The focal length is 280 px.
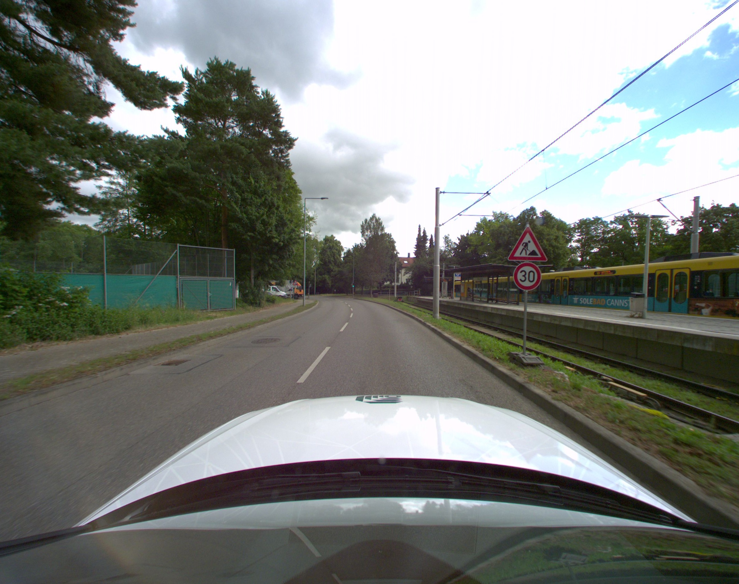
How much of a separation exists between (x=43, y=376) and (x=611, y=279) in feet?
86.0

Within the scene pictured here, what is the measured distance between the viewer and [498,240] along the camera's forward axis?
4321 cm

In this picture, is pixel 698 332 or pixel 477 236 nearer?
pixel 698 332

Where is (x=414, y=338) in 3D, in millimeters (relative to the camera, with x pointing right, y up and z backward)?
(1281, -1521, -8828)

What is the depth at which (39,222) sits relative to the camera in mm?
7745

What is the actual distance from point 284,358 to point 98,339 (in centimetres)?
584

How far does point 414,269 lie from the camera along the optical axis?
6084cm

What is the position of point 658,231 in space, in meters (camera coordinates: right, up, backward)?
(54.33, 11.12, -52.94)

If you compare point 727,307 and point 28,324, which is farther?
point 727,307

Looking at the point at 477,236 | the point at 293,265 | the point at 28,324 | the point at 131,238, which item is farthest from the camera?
the point at 477,236

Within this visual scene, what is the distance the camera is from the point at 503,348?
664cm

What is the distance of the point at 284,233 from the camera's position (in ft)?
65.3

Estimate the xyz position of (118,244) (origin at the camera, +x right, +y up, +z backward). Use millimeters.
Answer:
(-36853, 6523, -39717)

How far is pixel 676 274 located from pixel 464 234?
5381cm

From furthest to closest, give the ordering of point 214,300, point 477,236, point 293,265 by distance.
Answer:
1. point 477,236
2. point 293,265
3. point 214,300

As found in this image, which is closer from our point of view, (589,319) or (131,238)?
(589,319)

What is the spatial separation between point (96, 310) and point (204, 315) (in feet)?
21.7

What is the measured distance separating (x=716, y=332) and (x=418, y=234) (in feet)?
201

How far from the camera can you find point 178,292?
629 inches

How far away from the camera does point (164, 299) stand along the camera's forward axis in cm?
1550

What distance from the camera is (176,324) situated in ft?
37.5

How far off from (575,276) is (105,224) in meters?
59.2

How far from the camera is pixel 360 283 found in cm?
6006
